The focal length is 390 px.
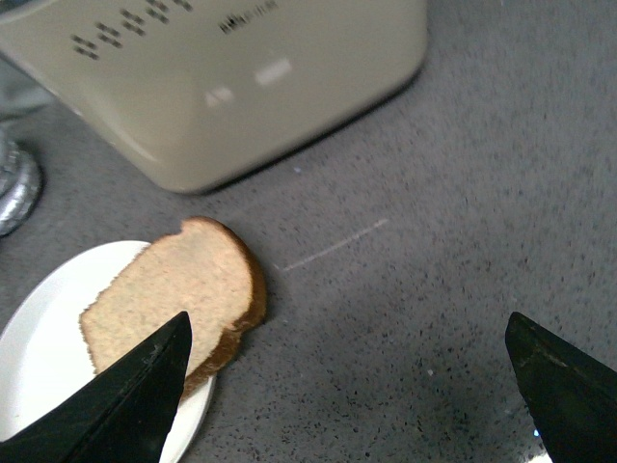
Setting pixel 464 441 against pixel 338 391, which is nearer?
pixel 464 441

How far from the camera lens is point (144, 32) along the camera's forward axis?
0.190 meters

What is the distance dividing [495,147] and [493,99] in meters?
0.044

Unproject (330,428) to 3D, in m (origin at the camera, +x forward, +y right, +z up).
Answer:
(0.223, 0.012, -0.112)

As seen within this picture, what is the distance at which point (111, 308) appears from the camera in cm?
27.3

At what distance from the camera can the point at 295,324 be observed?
10.04 inches

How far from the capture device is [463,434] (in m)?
0.204

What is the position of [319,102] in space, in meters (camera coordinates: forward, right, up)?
(0.275, 0.008, 0.096)

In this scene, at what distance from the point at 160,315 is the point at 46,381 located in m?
0.118

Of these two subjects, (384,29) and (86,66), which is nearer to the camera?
(86,66)

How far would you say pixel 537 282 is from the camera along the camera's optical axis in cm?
22.6

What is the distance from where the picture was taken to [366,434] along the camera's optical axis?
0.216m

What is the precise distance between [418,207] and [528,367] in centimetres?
18.4

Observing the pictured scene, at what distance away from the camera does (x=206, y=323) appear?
9.20 inches

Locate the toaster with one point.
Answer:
(222, 87)

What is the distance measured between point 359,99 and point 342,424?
0.738ft

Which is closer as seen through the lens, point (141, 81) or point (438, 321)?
point (141, 81)

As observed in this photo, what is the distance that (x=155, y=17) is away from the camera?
186 millimetres
